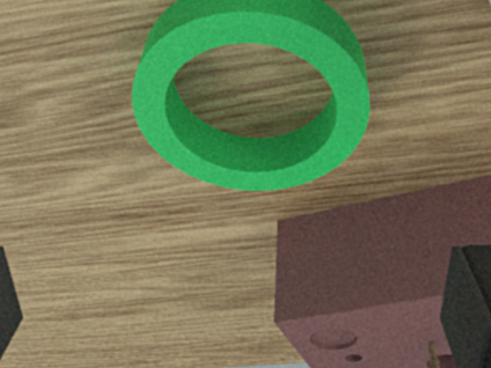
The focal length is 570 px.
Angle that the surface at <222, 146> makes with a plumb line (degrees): 0
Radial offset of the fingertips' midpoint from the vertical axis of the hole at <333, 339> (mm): 198
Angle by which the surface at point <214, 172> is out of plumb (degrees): 88
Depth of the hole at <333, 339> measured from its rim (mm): 3
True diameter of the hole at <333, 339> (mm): 26
